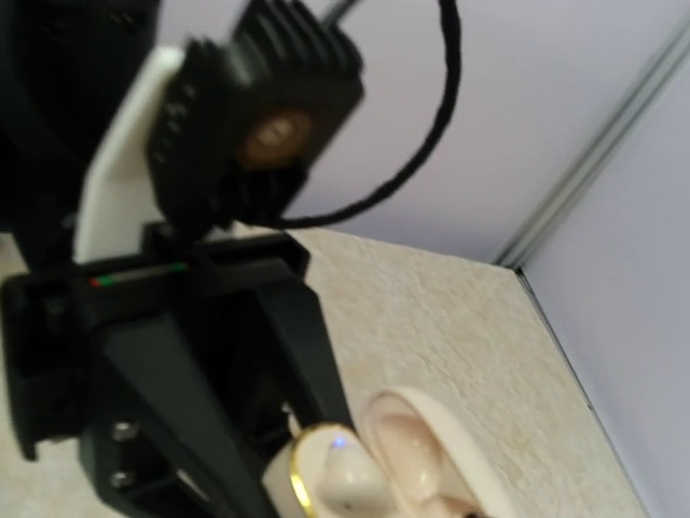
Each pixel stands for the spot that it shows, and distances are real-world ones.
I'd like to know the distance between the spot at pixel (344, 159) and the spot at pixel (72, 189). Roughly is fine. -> Approximately 21 inches.
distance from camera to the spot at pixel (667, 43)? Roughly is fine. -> Approximately 26 inches.
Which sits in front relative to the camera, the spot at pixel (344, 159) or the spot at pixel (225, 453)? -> The spot at pixel (225, 453).
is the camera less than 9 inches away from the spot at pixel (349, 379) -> No.
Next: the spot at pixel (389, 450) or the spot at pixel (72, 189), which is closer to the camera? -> The spot at pixel (389, 450).
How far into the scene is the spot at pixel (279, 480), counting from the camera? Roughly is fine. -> Approximately 4 inches.
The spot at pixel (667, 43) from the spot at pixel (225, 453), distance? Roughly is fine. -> Approximately 32 inches.
